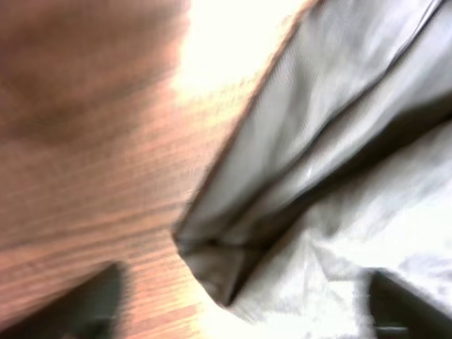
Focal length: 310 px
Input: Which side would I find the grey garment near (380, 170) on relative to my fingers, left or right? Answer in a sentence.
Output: It's right for the grey garment near (380, 170).
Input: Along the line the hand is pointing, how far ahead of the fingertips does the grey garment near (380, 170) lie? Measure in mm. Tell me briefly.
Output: 73 millimetres or so.
